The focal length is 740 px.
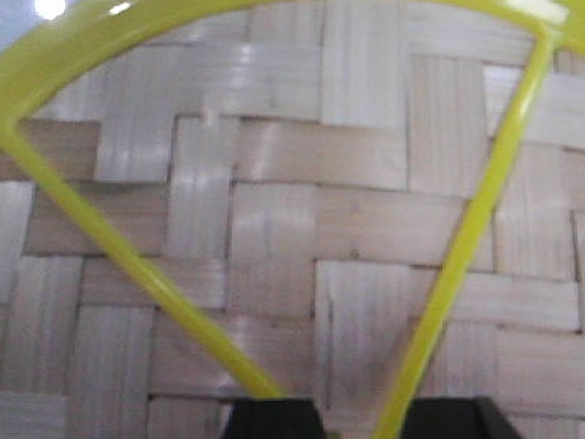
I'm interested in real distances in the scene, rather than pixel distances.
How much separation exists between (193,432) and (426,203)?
2.34 inches

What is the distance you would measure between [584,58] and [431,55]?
1.33 inches

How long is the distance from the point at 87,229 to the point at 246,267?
3.0 centimetres

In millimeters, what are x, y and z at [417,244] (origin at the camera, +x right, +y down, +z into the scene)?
(23, 5, 138)

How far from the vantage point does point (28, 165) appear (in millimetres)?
145

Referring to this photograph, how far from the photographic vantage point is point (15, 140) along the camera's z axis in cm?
14.7

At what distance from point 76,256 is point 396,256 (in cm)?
5.8

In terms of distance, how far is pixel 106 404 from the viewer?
129mm

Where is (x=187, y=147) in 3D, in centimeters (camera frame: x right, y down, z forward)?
(-2.0, -1.3, 14.4)

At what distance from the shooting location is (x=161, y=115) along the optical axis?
146 millimetres

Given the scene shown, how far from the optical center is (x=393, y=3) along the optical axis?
0.156 meters

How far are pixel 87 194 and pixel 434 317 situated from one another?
2.66 inches

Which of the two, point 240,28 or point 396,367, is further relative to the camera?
point 240,28

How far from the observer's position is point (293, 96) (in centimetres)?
14.7

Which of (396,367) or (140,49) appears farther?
(140,49)

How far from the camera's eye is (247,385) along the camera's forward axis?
128mm

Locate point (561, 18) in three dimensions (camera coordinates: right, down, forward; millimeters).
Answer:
(57, -42, 156)

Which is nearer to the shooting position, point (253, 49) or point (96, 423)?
point (96, 423)

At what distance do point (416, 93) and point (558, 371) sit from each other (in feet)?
0.199

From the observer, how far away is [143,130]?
0.477 ft

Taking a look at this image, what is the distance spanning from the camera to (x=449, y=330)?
0.440ft
